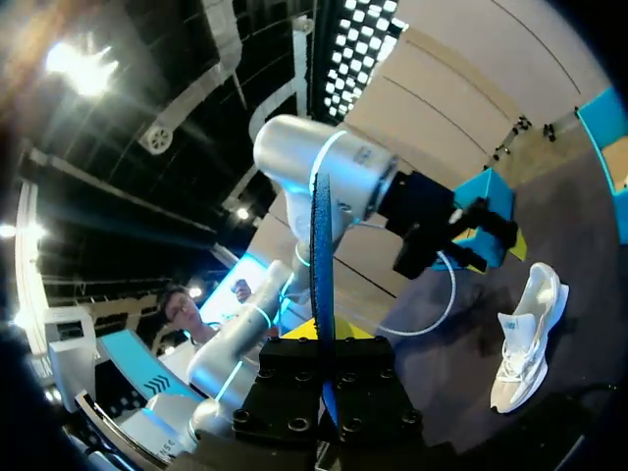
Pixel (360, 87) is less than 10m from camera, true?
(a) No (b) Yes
(b) Yes
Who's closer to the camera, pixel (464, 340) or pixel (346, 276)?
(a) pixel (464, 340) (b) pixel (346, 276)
(a) pixel (464, 340)
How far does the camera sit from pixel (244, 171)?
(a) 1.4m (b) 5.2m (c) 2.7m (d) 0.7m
(b) 5.2m
